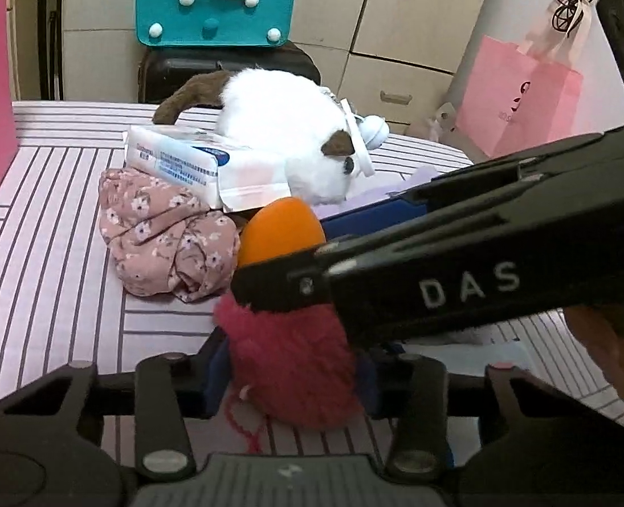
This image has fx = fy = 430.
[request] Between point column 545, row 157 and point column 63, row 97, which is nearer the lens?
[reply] point column 545, row 157
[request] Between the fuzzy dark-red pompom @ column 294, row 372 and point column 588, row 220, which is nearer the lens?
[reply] point column 588, row 220
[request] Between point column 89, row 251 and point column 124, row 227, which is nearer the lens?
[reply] point column 124, row 227
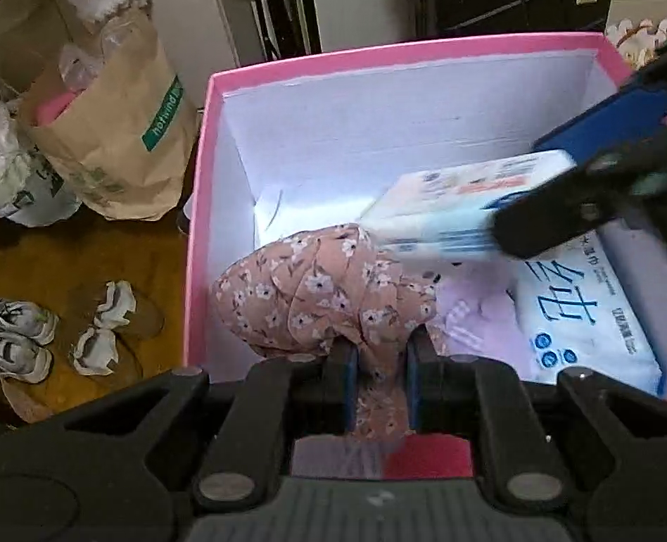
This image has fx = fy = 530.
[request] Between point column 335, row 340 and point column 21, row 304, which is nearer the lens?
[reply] point column 335, row 340
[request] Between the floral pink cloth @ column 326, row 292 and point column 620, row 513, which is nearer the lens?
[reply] point column 620, row 513
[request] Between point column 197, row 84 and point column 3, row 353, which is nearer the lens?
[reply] point column 3, row 353
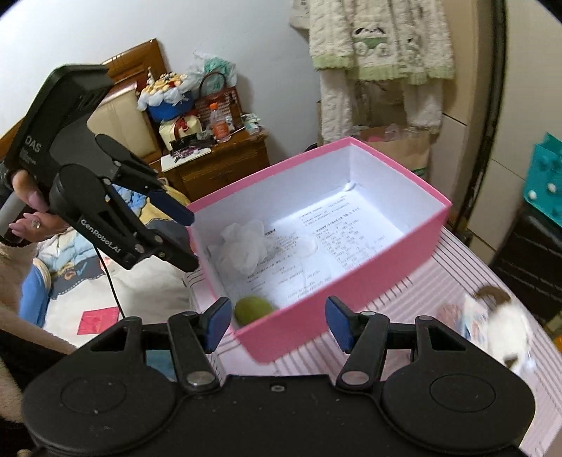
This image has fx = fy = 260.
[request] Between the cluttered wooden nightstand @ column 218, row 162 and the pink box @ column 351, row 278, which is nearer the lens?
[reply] pink box
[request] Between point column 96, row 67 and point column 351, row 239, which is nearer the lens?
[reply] point column 96, row 67
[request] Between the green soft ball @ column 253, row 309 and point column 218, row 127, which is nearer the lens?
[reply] green soft ball @ column 253, row 309
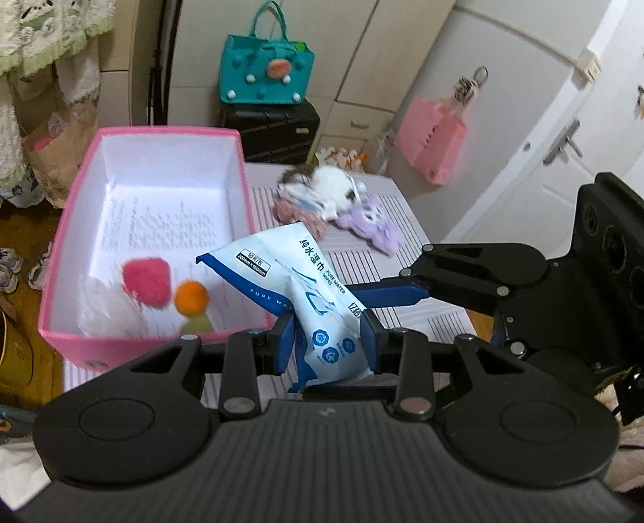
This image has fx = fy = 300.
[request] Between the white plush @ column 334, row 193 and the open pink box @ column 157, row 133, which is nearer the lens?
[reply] open pink box
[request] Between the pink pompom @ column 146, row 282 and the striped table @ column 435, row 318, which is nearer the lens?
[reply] pink pompom
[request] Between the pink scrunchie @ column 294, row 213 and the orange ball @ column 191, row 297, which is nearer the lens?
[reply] orange ball
